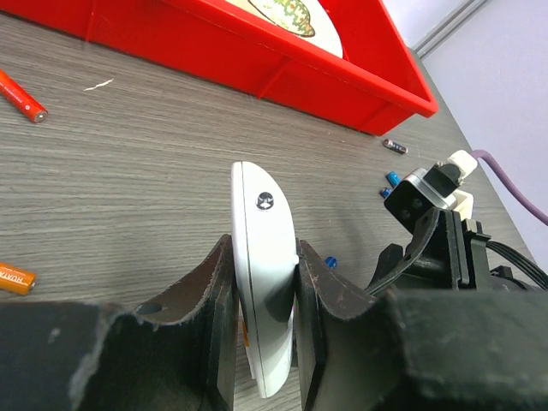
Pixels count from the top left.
<question>How far does the surface at (200, 192) lie from the point of view of this shot? In inches, please. Format: JSON</question>
<answer>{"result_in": 9.5}</answer>
<question>How far does the surface at (365, 276) lie from the point of view of this shot? In inches, please. Format: JSON</question>
<answer>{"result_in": 11.8}</answer>
<question>How far does the surface at (511, 135) lie from the point of view of this shot? In inches, please. Format: JSON</question>
<answer>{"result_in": 25.0}</answer>
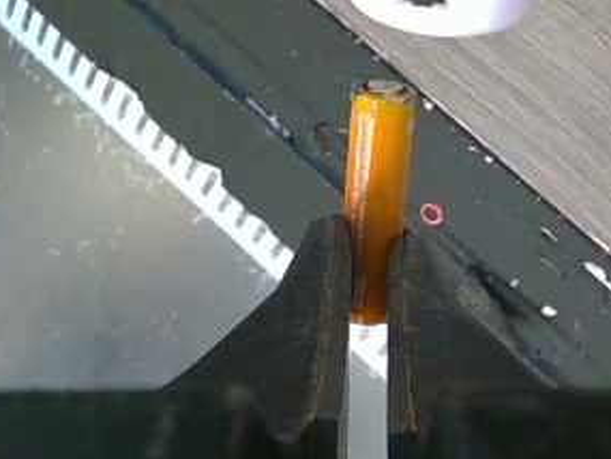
<question>How far does the surface at (260, 234) lie from the point of view of this shot? In inches, please. Format: JSON</question>
<answer>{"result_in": 15.5}</answer>
<question>How far does the surface at (431, 232) lie from the point of view of this shot? In inches, please. Format: JSON</question>
<answer>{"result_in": 13.4}</answer>
<question>How far does the surface at (487, 89) lie from the point of view of this shot? In inches, please. Format: JSON</question>
<answer>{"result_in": 11.7}</answer>
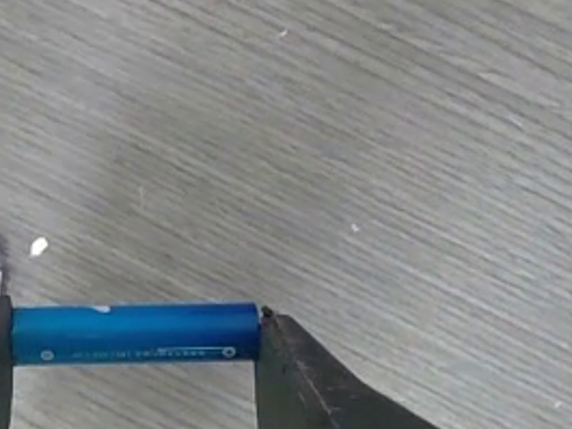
<question>How far does the surface at (137, 255) lie from the point of view of this shot? In inches, please. Format: JSON</question>
<answer>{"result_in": 8.5}</answer>
<question>How far does the surface at (221, 218) lie from the point of view of this shot? In inches, please. Format: JSON</question>
<answer>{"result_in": 8.6}</answer>
<question>How far does the surface at (61, 149) lie from the point of view of this shot? In inches, please. Format: JSON</question>
<answer>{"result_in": 8.4}</answer>
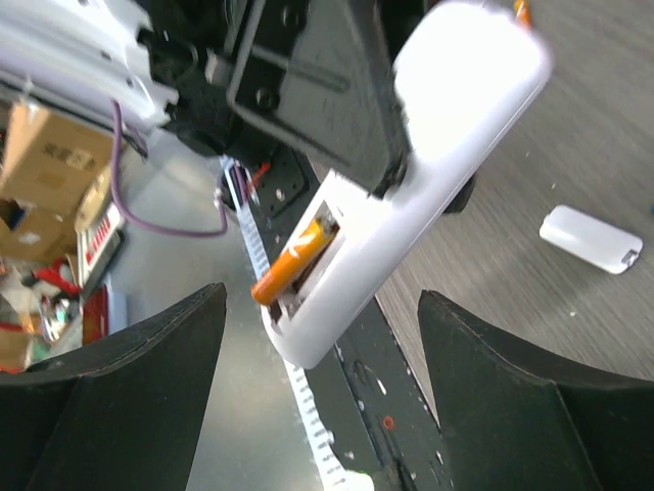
<question>How far does the surface at (469, 270) lie from the point of view of this shot? In inches, please. Format: JSON</question>
<answer>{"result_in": 12.6}</answer>
<question>How far does the surface at (189, 118) lie from the point of view of this shot? In inches, please. Format: JSON</question>
<answer>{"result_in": 15.4}</answer>
<question>How far does the surface at (129, 442) lie from the point of view of this shot? In inches, please. Format: JSON</question>
<answer>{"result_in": 3.1}</answer>
